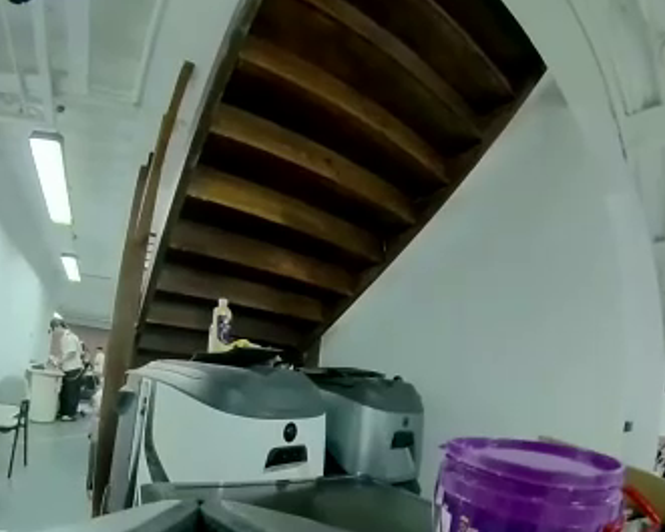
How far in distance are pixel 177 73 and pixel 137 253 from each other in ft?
3.431

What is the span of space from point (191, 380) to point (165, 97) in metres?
1.472

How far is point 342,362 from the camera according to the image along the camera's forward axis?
80.97 inches

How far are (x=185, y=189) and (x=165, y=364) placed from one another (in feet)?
2.447

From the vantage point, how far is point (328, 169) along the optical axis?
1443mm

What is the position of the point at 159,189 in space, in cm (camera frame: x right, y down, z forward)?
(-94.2, -49.4, 160.3)

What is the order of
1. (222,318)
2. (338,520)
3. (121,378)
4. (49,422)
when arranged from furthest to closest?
(49,422)
(121,378)
(222,318)
(338,520)

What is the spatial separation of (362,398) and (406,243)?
0.990m

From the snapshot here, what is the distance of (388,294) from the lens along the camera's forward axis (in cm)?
192.5

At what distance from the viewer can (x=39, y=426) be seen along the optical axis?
236.0 cm

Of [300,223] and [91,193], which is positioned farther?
[91,193]

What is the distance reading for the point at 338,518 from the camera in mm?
395

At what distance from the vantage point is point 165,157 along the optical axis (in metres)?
1.480

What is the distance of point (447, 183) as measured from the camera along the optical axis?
5.693 ft

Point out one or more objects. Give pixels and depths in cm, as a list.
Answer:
- wooden staircase (330,151): 147.8 cm

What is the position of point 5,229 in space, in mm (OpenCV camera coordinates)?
(-2911, -604, 1832)

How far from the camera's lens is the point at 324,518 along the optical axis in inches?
15.28

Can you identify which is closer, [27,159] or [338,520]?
[338,520]
